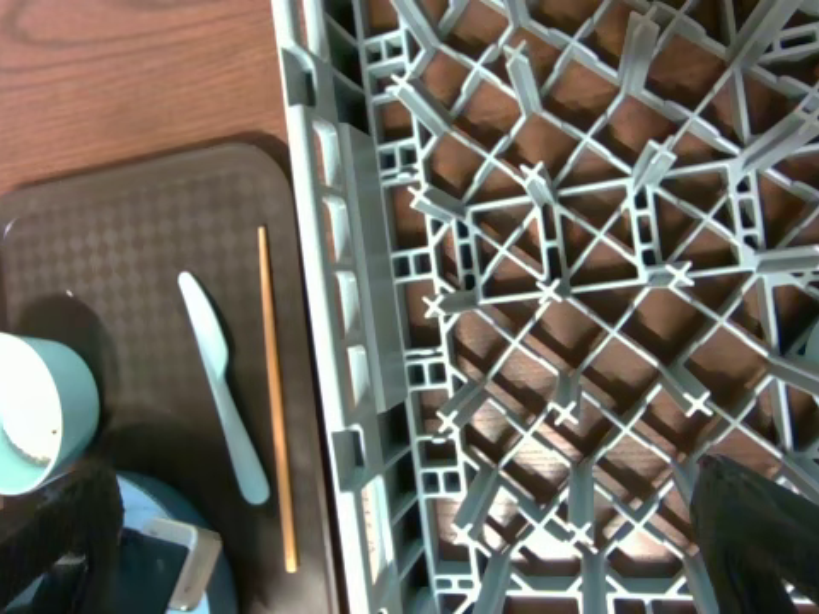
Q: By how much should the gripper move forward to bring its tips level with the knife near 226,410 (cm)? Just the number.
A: 25.0
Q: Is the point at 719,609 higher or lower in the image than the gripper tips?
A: Lower.
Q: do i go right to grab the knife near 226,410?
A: No.
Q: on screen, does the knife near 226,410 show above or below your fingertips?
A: Above.
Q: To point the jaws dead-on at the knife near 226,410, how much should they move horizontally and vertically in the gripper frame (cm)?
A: 13.2 to the left, 15.8 down
